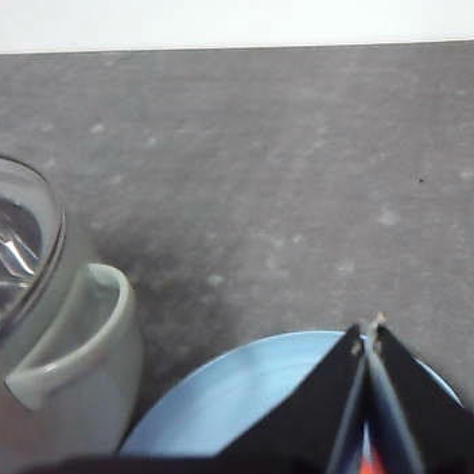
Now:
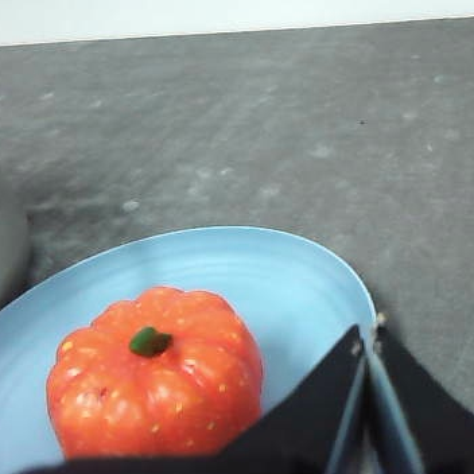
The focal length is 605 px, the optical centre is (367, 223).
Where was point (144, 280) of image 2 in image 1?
[252, 381]
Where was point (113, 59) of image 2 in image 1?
[154, 80]
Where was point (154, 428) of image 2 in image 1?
out of view
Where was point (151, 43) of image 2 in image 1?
[188, 59]
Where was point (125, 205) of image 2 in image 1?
[209, 279]
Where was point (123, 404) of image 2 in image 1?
out of view
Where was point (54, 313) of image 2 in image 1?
[179, 420]
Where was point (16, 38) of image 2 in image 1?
[47, 46]
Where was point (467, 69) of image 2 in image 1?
out of view
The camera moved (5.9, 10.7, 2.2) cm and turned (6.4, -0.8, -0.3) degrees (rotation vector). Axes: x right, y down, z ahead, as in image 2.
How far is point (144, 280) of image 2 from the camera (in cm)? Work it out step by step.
Same point in image 1: (252, 381)
Lens distortion: small
With the camera's turn undone = (252, 381) rotated by (-6.4, 0.8, 0.3) degrees = (256, 455)
Parallax in y = 455 - 280 = 175 px
Pixels from centre = 455 - 223 = 232 px
Depth = (focal length * move down - pixels from centre * move ahead) / parallax = (605 * 10.7 - 232 * 2.2) / 175 = (6473.5 - 510.4) / 175 = 5963.1 / 175 = 34.1 cm
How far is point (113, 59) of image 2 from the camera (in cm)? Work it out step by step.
Same point in image 1: (154, 80)
Lens distortion: small
With the camera's turn undone = (154, 80) rotated by (-6.4, 0.8, 0.3) degrees = (168, 149)
Parallax in y = 149 - 59 = 90 px
Pixels from centre = 149 - 223 = -74 px
Depth = (focal length * move down - pixels from centre * move ahead) / parallax = (605 * 10.7 - (-74) * 2.2) / 90 = (6473.5 - (-162.8)) / 90 = 6636.3 / 90 = 73.7 cm
